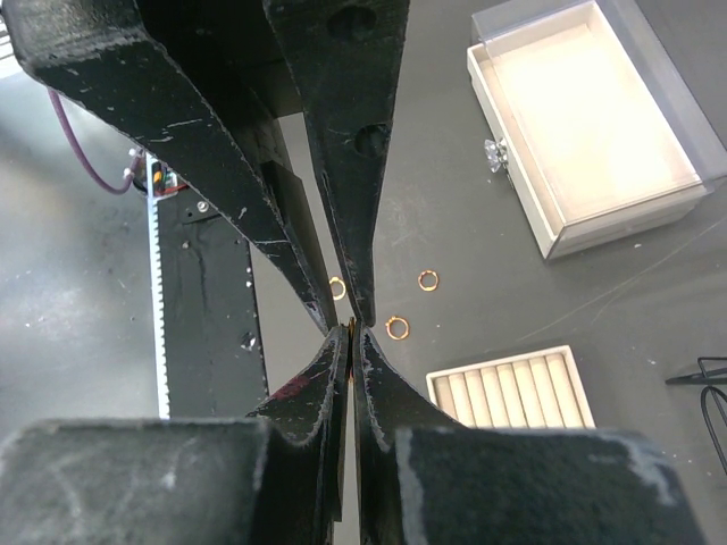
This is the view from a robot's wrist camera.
Q: Could you estimate how much farther the surface at column 51, row 191 is from the camera than the surface at column 373, row 25?
Options: 36.0 in | 7.5 in | 21.4 in | 12.7 in
A: 21.4 in
Q: As seen in the photo, which lies farther from the camera: the surface at column 159, row 234 or the surface at column 293, row 424?
Options: the surface at column 159, row 234 | the surface at column 293, row 424
A: the surface at column 159, row 234
Q: Is the surface at column 161, row 168 nearer to the point the photo was taken from than the surface at column 682, row 305?
Options: No | Yes
A: No
